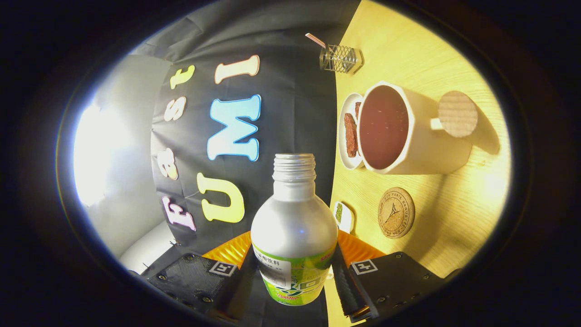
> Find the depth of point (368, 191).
26.3 cm
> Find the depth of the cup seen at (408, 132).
6.1 cm
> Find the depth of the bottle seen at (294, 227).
8.5 cm
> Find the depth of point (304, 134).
59.4 cm
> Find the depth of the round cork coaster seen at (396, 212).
16.7 cm
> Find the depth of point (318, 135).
59.0 cm
